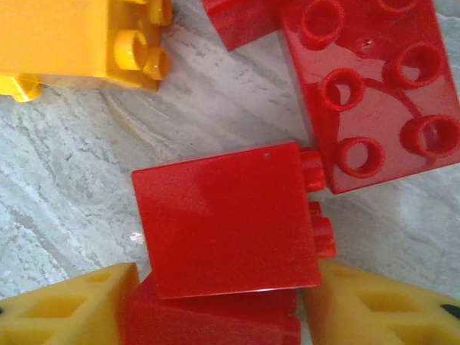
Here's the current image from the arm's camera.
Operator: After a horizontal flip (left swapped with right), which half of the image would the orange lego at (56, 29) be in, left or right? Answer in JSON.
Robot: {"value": "right"}
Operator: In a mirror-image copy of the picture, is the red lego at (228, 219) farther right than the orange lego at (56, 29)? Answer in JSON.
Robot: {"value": "no"}
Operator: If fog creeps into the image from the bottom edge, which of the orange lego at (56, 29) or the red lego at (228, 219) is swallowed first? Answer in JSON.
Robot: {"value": "the red lego"}
